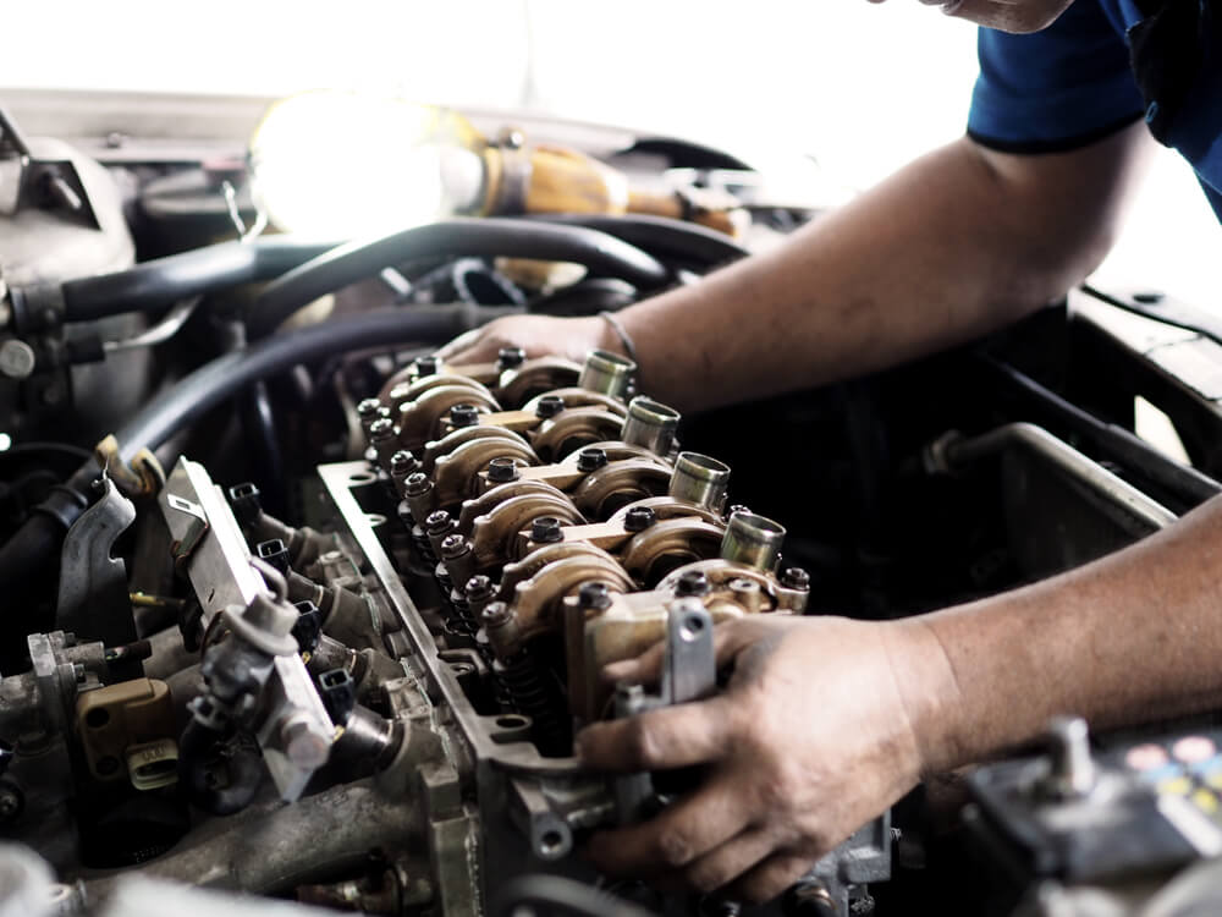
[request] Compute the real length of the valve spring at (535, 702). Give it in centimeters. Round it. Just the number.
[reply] 5
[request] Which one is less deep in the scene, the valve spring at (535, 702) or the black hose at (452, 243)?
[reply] valve spring
